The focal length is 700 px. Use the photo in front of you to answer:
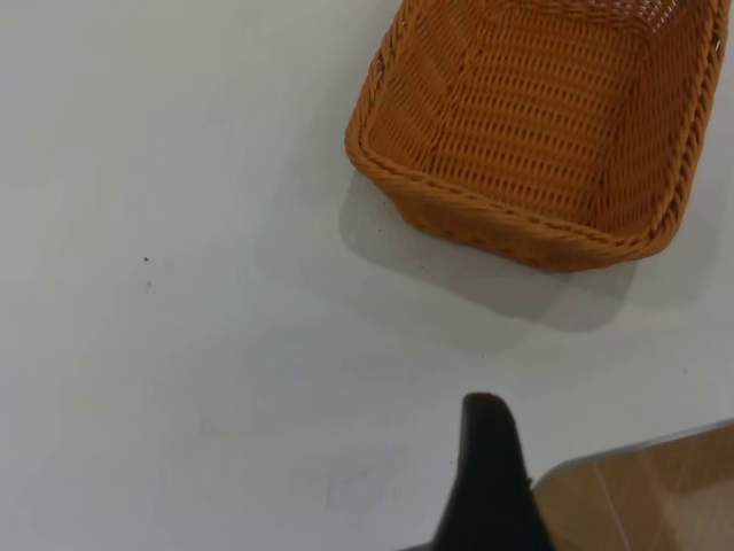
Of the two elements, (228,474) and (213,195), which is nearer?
(228,474)

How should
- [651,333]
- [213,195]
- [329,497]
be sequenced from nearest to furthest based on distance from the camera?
[329,497] < [651,333] < [213,195]

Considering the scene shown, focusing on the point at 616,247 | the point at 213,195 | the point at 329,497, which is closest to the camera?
the point at 616,247

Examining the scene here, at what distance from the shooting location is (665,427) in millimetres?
426

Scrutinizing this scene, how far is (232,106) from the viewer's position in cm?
55.2

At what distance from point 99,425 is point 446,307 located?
0.230 meters

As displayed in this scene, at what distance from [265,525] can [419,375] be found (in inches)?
5.00

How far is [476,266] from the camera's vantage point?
1.574ft

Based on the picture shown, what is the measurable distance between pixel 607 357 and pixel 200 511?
265 mm

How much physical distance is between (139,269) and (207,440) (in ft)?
0.439

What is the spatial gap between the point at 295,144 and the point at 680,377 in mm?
313

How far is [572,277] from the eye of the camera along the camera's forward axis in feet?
1.556

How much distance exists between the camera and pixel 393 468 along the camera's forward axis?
41.7cm

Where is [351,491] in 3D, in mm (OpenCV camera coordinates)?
(-14, 121, 412)

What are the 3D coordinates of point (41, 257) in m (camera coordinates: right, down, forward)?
(-0.231, -0.018, 0.491)

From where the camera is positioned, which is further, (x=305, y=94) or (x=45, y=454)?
(x=305, y=94)

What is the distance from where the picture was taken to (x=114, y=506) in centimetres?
41.2

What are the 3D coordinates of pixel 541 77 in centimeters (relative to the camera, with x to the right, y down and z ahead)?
(12.6, -15.6, 53.4)

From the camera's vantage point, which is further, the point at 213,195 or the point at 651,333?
the point at 213,195

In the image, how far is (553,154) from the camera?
1.666 ft

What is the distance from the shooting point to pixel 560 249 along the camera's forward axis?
39.4cm

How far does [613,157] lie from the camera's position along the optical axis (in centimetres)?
50.1

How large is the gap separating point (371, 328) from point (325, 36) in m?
0.268
